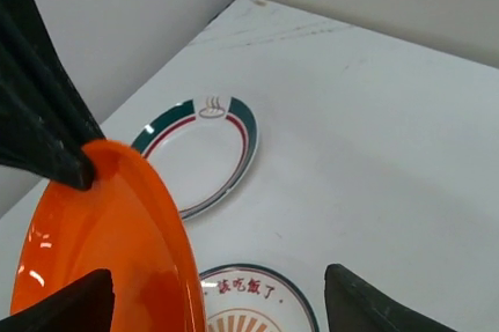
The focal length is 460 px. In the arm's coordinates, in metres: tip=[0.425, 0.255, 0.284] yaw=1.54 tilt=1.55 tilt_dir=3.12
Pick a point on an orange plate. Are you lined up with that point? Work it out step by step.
Orange plate: at (120, 226)
Going straight down, the gripper lands at: (218, 276)
Gap right in the image ≈ -0.026 m
Gap up in the image ≈ 0.014 m
Image right, in the arm's axes = (cos(yaw), sin(yaw)) = (cos(1.54), sin(1.54)) = (0.031, 1.000)
Image up, in the arm's axes = (-sin(yaw), cos(yaw)) = (-1.000, 0.031)
Move = gap right × image right + gap up × image up = -0.026 × (0.031, 1.000) + 0.014 × (-1.000, 0.031) = (-0.015, -0.026) m
New position = tip + move = (0.425, 0.255) + (-0.015, -0.026) = (0.410, 0.229) m
Length of the move = √((-0.015)² + (-0.026)²) = 0.030 m
Lined up (within 0.02 m)? 0.030 ≥ 0.02, so no
